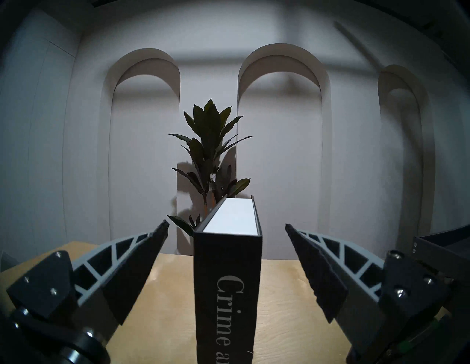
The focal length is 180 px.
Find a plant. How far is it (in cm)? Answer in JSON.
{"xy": [208, 123], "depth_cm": 114.8}
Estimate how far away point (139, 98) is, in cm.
166.2
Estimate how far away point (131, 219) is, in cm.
171.4
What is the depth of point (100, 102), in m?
1.491
